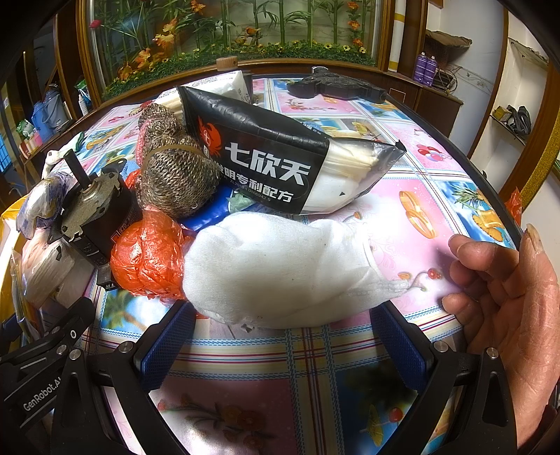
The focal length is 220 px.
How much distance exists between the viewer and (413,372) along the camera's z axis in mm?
64

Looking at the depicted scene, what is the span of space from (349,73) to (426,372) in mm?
1349

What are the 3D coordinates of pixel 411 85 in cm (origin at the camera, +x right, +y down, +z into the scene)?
(74.9, -90.8, 85.6)

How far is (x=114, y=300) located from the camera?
0.130 metres

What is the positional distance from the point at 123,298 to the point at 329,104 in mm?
411

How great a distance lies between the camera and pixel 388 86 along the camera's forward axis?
3.064ft

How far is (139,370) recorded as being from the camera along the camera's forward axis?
0.055m

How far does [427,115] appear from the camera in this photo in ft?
3.209

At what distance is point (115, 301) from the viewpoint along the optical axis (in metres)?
0.129

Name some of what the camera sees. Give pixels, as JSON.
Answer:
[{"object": "crumpled orange plastic bag", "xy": [151, 256]}, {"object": "small motor", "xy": [95, 207]}]

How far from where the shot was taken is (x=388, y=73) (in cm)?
88.2

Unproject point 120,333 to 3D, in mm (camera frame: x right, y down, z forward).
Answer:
(-122, 70, 115)

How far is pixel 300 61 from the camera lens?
0.852 meters
